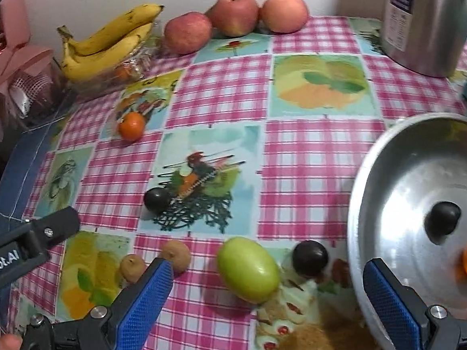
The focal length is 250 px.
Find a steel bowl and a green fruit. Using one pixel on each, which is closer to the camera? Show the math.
Steel bowl: at (429, 160), depth ~ 19.7 cm
Green fruit: at (248, 270), depth ~ 15.4 cm
Depths: 15.4 < 19.7
Answer: green fruit
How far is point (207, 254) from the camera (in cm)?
20.0
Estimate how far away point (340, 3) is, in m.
0.314
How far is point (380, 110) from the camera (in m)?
0.232
